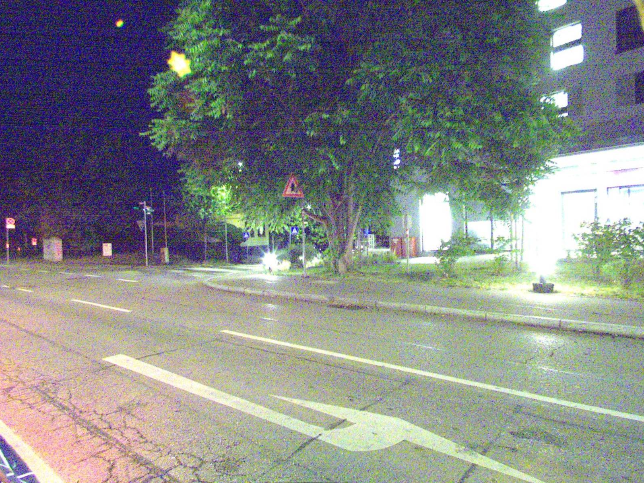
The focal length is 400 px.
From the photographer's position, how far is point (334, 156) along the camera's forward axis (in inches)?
369

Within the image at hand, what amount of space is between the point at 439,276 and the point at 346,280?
106 inches

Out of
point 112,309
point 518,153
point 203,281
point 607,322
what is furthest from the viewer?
point 203,281

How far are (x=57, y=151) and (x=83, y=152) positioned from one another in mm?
1985

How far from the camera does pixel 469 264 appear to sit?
1613 cm

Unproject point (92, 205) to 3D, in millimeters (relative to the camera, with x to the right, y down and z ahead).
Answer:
(-16510, -2537, 28454)

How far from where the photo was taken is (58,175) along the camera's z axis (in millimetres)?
28843

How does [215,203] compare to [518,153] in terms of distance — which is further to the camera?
[215,203]

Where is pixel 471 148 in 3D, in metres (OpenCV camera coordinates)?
(3.21, -1.94, 8.72)

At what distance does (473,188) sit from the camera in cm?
1295

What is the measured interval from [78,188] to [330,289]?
90.9 ft

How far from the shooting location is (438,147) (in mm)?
8383

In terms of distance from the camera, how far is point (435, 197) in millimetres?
12885

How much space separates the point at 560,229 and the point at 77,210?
29731 mm

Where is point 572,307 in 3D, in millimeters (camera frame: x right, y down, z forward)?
(4366, 1115, 7120)

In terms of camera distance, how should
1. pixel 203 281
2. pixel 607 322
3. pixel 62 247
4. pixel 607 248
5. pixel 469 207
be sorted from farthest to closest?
pixel 62 247 → pixel 203 281 → pixel 469 207 → pixel 607 248 → pixel 607 322

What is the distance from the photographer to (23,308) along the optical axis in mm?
8742

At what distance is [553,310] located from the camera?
6.97 m

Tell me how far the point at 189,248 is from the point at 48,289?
25.7 metres

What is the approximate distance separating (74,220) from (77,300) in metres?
20.4

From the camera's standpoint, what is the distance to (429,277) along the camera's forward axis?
11.9 meters

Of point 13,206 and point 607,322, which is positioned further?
point 13,206

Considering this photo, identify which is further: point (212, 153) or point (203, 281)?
point (203, 281)
